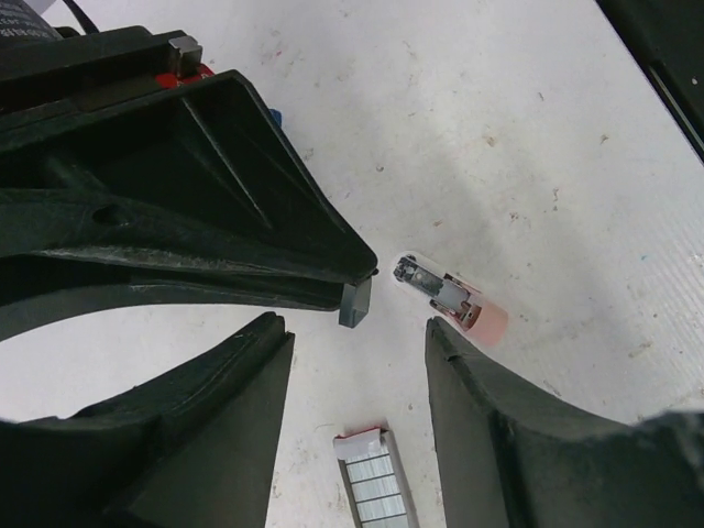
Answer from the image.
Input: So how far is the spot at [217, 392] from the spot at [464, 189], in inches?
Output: About 10.7 inches
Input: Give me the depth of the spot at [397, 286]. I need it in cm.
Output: About 33.7 centimetres
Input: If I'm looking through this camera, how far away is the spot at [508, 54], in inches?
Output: About 12.7 inches
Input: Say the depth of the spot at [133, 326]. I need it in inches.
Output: About 17.5 inches
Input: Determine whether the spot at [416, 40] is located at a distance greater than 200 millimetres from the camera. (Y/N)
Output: Y
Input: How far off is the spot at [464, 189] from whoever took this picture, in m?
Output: About 0.325 metres
